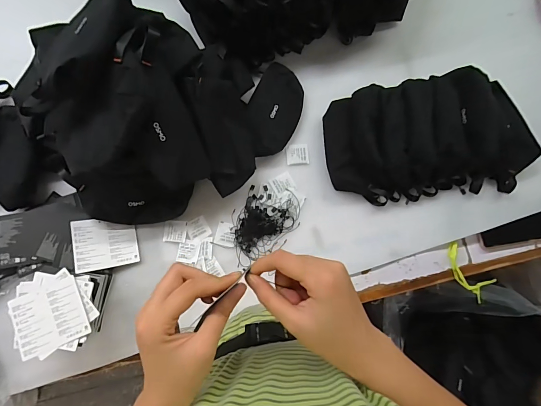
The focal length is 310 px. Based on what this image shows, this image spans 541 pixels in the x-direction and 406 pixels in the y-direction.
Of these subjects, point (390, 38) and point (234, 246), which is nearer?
point (234, 246)

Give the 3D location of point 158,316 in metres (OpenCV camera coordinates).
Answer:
(-0.085, 0.087, 0.239)

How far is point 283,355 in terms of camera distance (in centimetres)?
32.7

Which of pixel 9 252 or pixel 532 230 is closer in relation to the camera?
pixel 9 252

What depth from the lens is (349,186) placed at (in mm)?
583

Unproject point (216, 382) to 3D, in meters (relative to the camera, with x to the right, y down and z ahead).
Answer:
(-0.050, 0.170, 0.295)

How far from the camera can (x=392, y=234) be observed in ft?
1.945

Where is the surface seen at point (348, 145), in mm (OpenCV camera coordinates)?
(142, -104, 568)

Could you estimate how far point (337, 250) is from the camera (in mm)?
586

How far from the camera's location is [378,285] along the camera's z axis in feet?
1.901

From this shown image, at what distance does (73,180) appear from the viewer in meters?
0.524

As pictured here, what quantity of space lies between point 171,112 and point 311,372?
14.65 inches

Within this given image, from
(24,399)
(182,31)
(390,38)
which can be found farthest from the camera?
(24,399)

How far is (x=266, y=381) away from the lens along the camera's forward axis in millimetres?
282

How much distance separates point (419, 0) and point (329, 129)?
34.9 centimetres

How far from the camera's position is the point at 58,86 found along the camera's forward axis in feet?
1.241

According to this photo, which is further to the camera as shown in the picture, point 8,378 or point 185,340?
point 8,378

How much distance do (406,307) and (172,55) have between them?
0.738 meters

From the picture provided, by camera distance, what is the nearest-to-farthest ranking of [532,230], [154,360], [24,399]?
[154,360]
[532,230]
[24,399]

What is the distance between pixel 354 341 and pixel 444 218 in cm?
42.9

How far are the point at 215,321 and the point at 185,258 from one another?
1.039 feet

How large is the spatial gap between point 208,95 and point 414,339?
2.576 ft

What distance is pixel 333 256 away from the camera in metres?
0.583
